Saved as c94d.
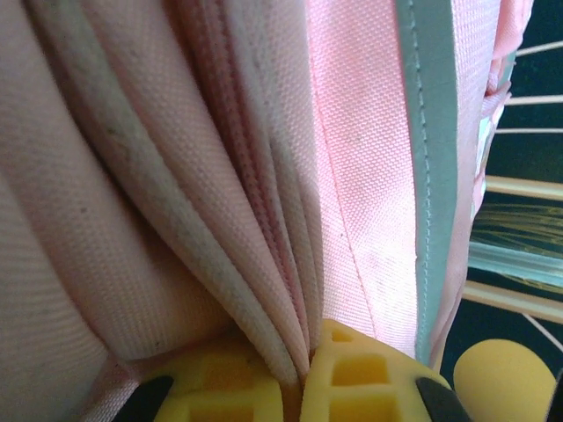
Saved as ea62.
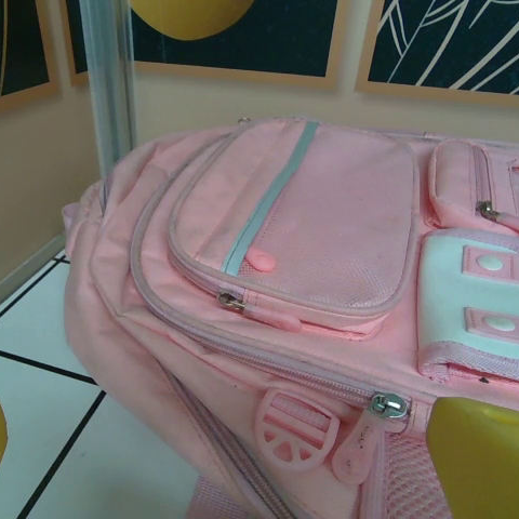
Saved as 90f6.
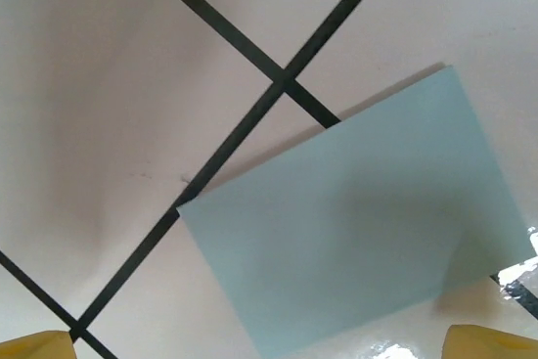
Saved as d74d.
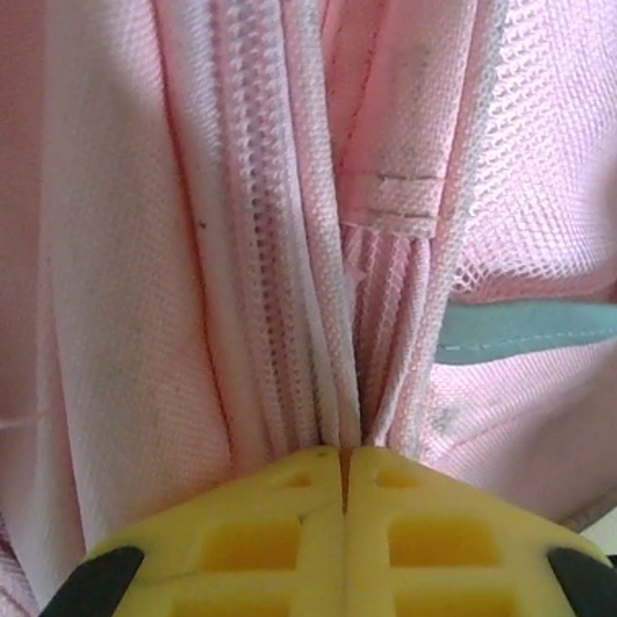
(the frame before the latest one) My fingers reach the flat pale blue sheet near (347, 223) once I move 2.4 cm right, 2.3 cm up and 2.2 cm forward.
